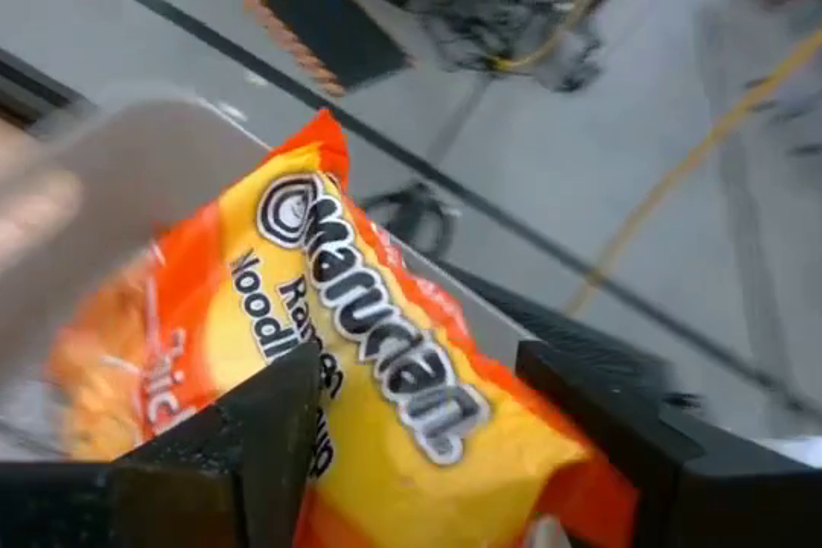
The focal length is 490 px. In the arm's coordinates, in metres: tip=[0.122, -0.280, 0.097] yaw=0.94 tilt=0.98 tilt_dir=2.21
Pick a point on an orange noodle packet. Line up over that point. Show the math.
Orange noodle packet: at (337, 350)
Where the gripper would land: (414, 359)
Gap right in the picture ≈ -0.021 m
Gap up in the picture ≈ -0.005 m
Picture right, in the arm's axes = (cos(yaw), sin(yaw)) = (cos(0.94), sin(0.94)) = (0.590, 0.808)
Picture up, in the arm's axes = (-sin(yaw), cos(yaw)) = (-0.808, 0.590)
Move = gap right · picture right + gap up · picture up = -0.021 · (0.590, 0.808) + (-0.005) · (-0.808, 0.590) = (-0.008, -0.020) m
Goal = tip + move = (0.122, -0.280) + (-0.008, -0.020) = (0.114, -0.300) m
Distance to move = √((-0.008)² + (-0.020)²) = 0.022 m
Lined up before the move (within 0.02 m)? 0.022 ≥ 0.02, so no
